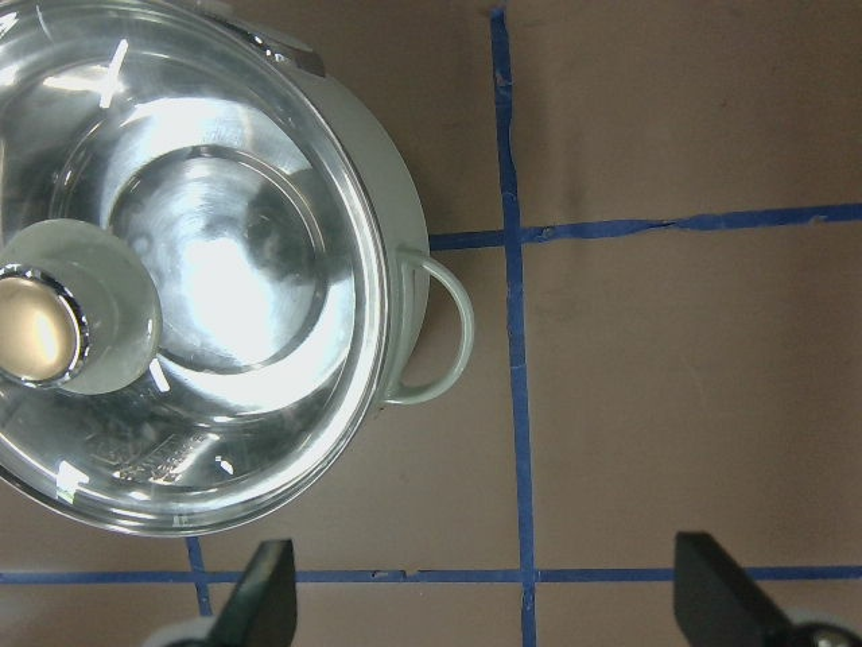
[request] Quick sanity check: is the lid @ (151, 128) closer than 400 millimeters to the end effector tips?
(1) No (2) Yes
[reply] 2
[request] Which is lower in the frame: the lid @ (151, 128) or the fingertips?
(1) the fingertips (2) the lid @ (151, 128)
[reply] 1
